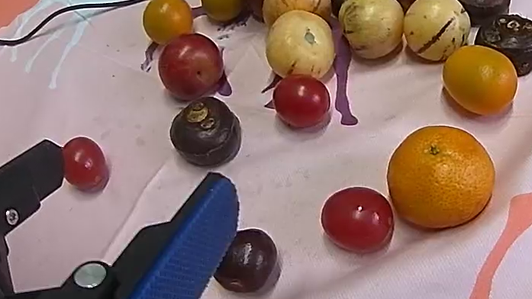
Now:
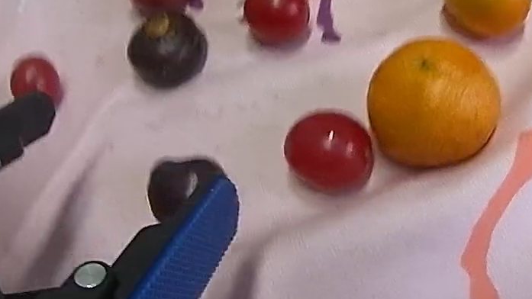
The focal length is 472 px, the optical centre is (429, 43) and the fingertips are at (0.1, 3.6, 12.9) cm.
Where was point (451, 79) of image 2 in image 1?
[455, 161]
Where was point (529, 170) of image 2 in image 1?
[520, 227]
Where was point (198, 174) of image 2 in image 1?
[250, 243]
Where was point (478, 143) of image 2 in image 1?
[478, 209]
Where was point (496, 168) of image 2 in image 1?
[493, 227]
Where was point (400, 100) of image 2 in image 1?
[415, 179]
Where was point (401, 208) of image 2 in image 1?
[418, 262]
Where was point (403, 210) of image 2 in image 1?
[420, 264]
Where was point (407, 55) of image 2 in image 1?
[419, 143]
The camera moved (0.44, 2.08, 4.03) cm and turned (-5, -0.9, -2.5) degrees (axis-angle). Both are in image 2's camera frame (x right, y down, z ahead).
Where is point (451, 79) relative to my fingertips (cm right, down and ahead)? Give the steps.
Match in image 1: (455, 161)
Lens distortion: too large to triangulate
Depth ≈ 15.4 cm
Right of the camera = (x - centre x) · depth / focal length = (451 - 429) · 15.4 / 472 = 0.7 cm
Down from the camera = (y - centre y) · depth / focal length = (79 - 43) · 15.4 / 472 = 1.2 cm
Offset = (right, down, depth) - fingertips = (0.7, 1.2, 15.4) - (0.1, 3.6, 12.9) = (0.6, -2.4, 2.5) cm
If I closed now, would that point be between the fingertips? no
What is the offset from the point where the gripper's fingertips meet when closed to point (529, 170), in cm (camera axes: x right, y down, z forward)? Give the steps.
Match in image 1: (520, 227)
Lens distortion: too large to triangulate
Depth ≈ 15.9 cm
Right of the camera ≈ 3.5 cm
Down from the camera ≈ 4.5 cm
Offset = (right, down, depth) - fingertips = (3.5, 4.5, 15.9) - (0.1, 3.6, 12.9) = (3.4, 0.9, 3.0) cm
If I closed now, would that point be between the fingertips? no
